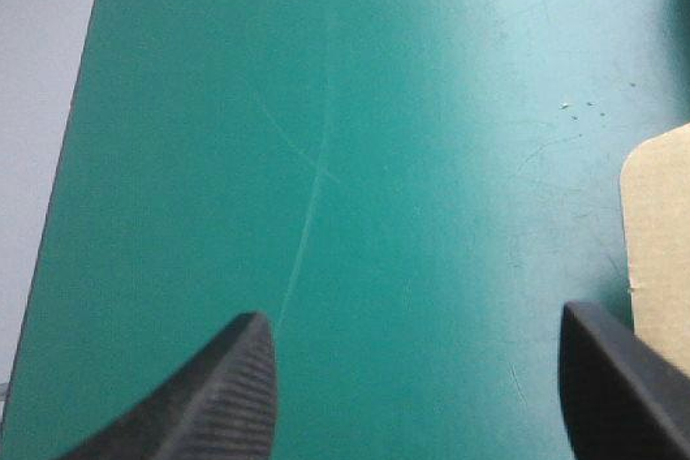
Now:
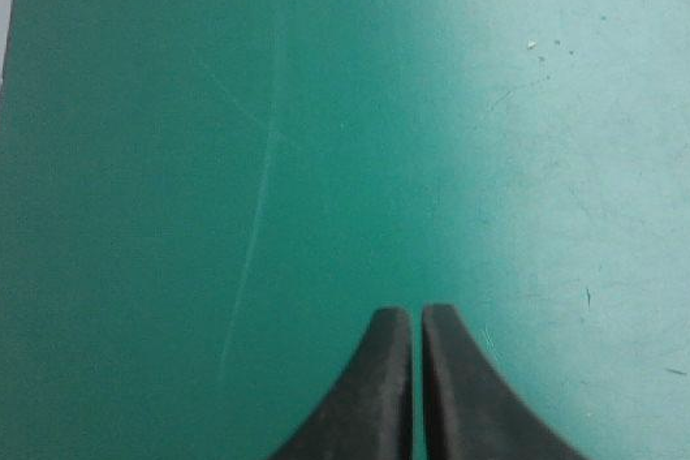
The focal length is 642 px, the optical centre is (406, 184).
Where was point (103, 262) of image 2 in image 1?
[152, 281]
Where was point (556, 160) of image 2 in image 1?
[585, 213]
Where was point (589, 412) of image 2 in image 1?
hidden
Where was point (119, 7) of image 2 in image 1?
[183, 47]
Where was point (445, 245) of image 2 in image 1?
[477, 285]
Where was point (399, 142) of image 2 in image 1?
[437, 186]
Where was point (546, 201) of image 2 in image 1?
[574, 249]
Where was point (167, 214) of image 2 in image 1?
[216, 239]
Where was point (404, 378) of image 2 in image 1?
on the gripper
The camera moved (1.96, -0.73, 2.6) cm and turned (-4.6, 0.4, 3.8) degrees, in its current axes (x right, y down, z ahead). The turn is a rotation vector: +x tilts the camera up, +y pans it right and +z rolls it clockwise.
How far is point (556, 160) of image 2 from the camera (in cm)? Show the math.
In image 1: (585, 213)
Lens distortion: small
Without the rotation = (585, 213) rotated by (4.6, -0.4, -3.8) degrees = (580, 150)
Parallax in x = 580 - 556 = 24 px
Pixels from centre = 580 - 406 = 174 px
Depth = (focal length * move right - pixels from centre * move ahead) / parallax = (642 * 1.96 - 174 * 2.6) / 24 = (1258.32 - 452.4) / 24 = 805.92 / 24 = 33.6 cm
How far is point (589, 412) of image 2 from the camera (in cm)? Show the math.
In image 1: hidden, so can't triangulate
Depth: about 30.5 cm
